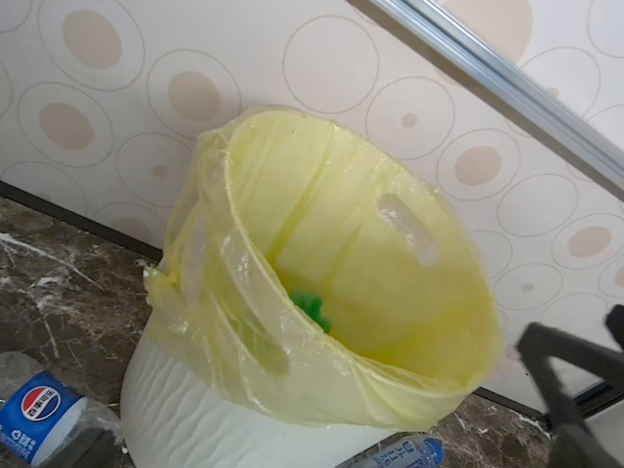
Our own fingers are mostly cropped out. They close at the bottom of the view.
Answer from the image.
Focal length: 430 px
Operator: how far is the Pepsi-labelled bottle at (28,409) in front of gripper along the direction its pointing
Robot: 0.186 m
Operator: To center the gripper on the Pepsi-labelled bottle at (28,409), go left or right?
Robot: Left
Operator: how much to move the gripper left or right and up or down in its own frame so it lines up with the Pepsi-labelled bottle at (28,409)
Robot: 0.239 m to the left, 0.206 m down
